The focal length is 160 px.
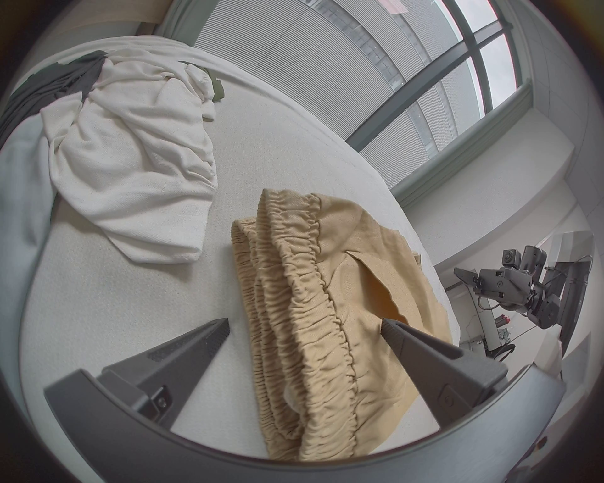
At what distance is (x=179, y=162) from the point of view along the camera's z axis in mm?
87

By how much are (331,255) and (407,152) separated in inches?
67.85

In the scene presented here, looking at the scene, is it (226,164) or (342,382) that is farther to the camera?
(226,164)

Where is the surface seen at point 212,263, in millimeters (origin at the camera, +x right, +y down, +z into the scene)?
(-54, 13, 90)

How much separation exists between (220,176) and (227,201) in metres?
0.029

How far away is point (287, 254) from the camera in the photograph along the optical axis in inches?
2.75

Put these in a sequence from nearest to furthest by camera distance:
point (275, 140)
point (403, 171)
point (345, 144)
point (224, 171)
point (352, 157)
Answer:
point (224, 171), point (275, 140), point (352, 157), point (345, 144), point (403, 171)

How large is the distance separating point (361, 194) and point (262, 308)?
1.250ft

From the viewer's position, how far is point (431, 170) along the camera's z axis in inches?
50.99

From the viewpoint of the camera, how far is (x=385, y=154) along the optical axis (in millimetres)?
1260

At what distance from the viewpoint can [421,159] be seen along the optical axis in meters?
1.309

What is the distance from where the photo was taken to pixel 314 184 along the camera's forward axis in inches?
9.39

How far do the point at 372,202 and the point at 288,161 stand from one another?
0.291m

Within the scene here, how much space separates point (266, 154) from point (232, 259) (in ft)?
0.524

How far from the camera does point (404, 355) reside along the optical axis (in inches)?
2.44

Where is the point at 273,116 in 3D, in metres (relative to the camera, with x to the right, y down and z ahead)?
(-0.062, -0.281, 0.307)

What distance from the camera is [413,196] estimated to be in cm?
157.3

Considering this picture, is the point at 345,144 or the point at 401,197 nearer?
the point at 345,144

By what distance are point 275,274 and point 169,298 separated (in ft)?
0.185

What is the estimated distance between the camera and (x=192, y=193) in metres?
0.094

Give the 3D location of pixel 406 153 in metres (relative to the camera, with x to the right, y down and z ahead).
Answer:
(0.991, -0.829, 1.256)

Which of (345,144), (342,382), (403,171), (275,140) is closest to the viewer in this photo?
(342,382)

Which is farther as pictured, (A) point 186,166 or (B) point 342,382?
(A) point 186,166
